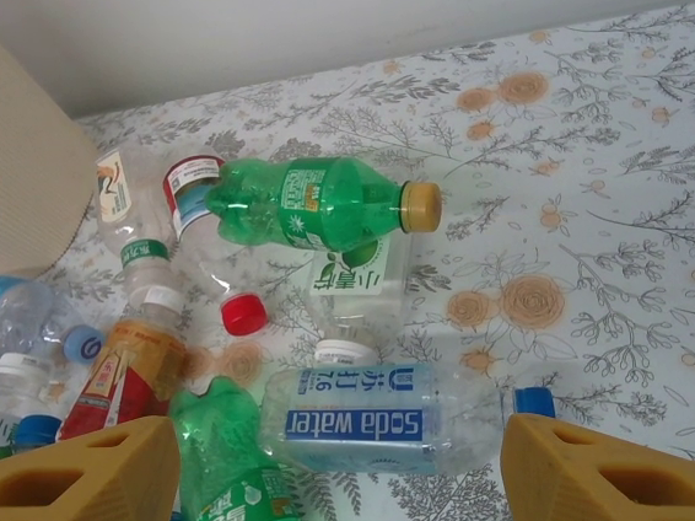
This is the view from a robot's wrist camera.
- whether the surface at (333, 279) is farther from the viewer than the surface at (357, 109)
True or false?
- False.
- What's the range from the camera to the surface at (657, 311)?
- 29.0 cm.
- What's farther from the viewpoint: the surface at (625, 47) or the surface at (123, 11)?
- The surface at (123, 11).
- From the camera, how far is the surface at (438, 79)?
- 45.6 cm.
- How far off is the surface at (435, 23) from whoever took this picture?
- 51.6 cm.
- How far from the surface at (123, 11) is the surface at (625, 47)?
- 53.5 cm.
